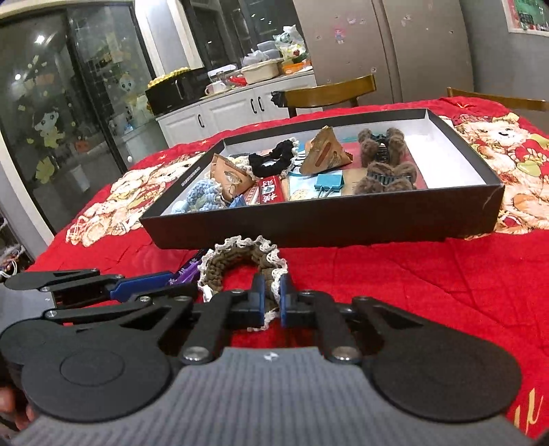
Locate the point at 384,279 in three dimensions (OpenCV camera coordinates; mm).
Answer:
(73, 40, 152)

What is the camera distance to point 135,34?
1713 mm

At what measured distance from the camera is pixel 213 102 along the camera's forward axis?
176.9cm

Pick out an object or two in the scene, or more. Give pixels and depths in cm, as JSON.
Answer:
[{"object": "brown scrunchie", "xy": [234, 260], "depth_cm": 18.9}]

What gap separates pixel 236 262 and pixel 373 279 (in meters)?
0.101

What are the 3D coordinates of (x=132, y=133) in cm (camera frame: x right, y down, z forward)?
(-120.0, -72.6, 189.4)

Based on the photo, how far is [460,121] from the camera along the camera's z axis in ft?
1.024

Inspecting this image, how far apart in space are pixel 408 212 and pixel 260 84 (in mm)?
1757

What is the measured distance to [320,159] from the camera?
0.871ft

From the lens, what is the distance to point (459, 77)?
94.7 centimetres

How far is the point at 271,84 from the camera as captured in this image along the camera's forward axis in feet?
5.293

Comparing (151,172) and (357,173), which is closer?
(357,173)

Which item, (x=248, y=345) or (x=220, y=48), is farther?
(x=220, y=48)

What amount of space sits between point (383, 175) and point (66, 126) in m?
1.912

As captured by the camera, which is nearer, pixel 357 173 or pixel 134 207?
pixel 357 173

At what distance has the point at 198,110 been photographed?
6.011ft

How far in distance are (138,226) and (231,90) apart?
1.697 metres

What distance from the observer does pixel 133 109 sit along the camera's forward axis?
72.95 inches
